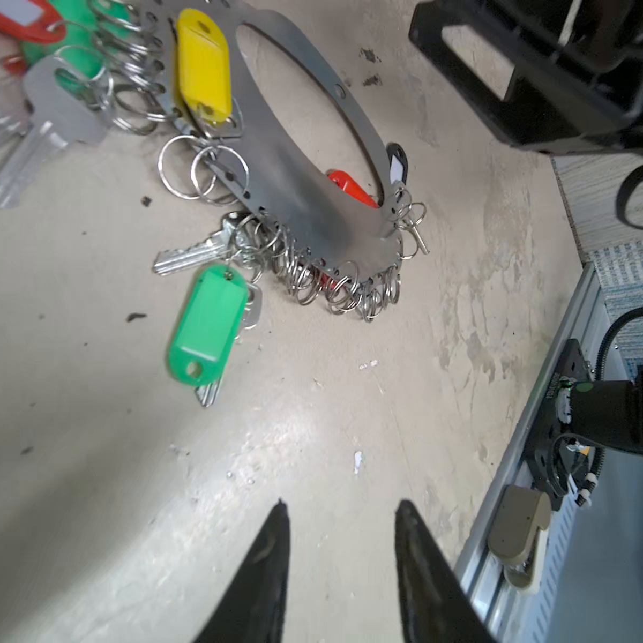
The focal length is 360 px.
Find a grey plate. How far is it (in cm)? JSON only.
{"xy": [336, 226], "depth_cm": 20.2}
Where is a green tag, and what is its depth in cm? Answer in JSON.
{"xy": [207, 331], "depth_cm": 14.7}
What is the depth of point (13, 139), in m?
0.117
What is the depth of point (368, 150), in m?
0.235
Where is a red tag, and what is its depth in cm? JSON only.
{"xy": [10, 23], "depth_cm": 11.4}
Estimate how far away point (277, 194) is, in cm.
17.6
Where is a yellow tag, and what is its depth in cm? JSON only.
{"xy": [203, 54], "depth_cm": 15.4}
